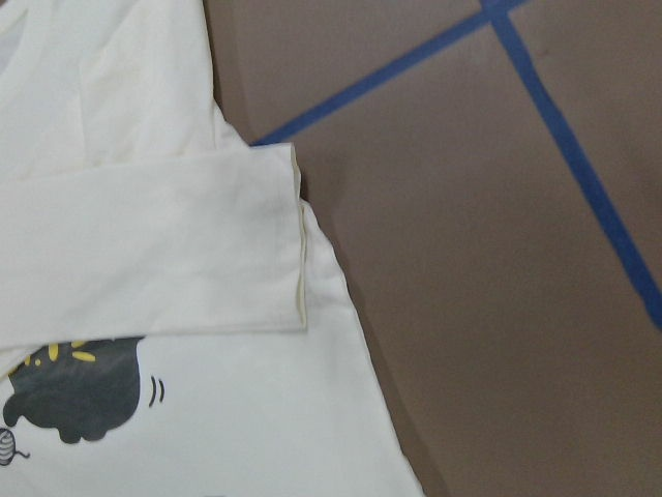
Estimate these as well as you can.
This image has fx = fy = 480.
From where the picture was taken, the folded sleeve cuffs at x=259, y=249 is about 316 millimeters away.
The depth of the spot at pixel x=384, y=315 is 287 millimeters.
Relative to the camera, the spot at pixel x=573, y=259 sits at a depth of 253 millimeters.
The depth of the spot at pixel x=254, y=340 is 312 millimeters.
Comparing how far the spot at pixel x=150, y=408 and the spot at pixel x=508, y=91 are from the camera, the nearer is the spot at pixel x=508, y=91.
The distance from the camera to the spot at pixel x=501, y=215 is 267 millimeters.
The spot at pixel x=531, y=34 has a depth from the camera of 268 millimeters.
